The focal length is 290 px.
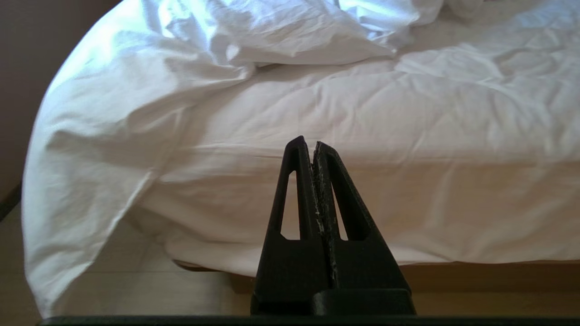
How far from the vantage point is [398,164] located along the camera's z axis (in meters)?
0.405

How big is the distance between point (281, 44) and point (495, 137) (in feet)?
1.128

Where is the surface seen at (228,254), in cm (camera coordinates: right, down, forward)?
(-11.1, 15.9, 51.8)

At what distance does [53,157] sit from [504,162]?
1.974 feet

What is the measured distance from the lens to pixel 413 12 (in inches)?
20.61

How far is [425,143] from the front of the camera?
402 mm

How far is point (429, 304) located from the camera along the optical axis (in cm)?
78.1

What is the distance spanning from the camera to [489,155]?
39.9cm

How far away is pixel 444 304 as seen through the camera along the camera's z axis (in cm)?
77.9

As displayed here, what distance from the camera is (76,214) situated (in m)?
0.376

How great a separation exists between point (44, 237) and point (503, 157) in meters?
0.612

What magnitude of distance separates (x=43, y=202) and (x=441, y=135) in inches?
20.94

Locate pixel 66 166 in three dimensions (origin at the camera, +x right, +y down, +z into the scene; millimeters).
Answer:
(-290, 3, 378)

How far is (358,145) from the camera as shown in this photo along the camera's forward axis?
40.3cm

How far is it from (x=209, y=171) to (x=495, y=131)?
1.338 ft

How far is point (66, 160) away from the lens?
37.8 cm

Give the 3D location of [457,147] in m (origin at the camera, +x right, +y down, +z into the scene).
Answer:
(0.228, -0.023, 0.399)

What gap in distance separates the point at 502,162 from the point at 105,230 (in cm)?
54.3
